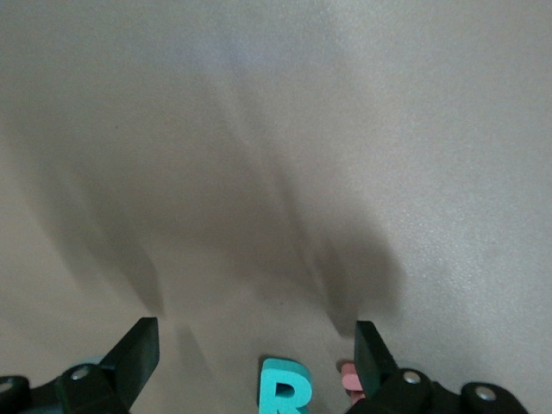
Input: Align with the teal letter at (286, 384): left or right?
a: right
b: left
Output: a
